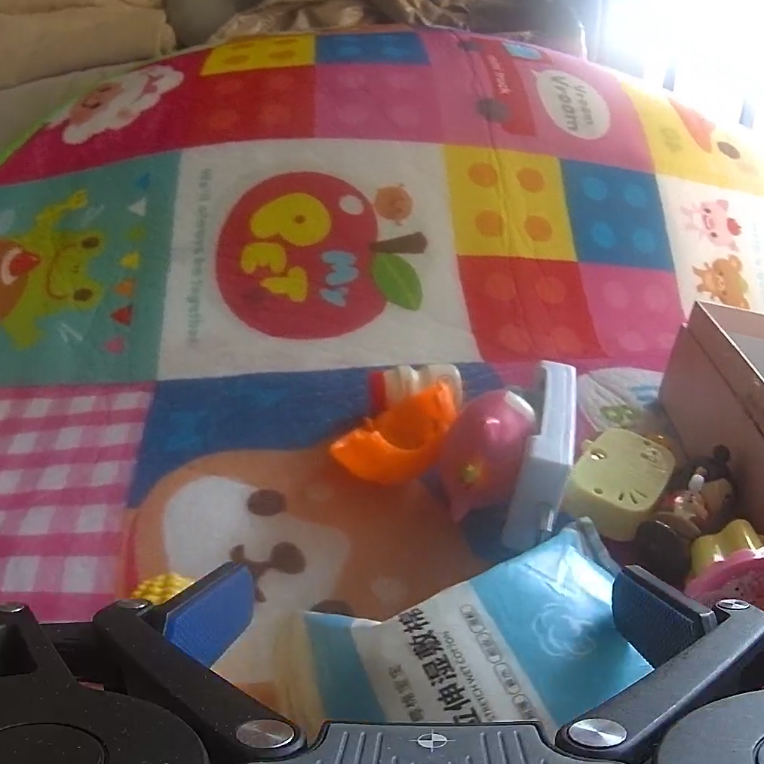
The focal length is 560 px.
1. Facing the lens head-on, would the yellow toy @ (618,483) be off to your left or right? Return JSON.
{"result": "left"}
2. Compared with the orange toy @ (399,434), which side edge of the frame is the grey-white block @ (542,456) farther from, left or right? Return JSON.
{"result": "left"}
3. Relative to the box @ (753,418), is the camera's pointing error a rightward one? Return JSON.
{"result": "no"}
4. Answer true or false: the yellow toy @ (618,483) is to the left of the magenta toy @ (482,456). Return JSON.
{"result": "false"}
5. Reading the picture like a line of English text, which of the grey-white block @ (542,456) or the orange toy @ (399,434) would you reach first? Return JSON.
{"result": "the orange toy"}
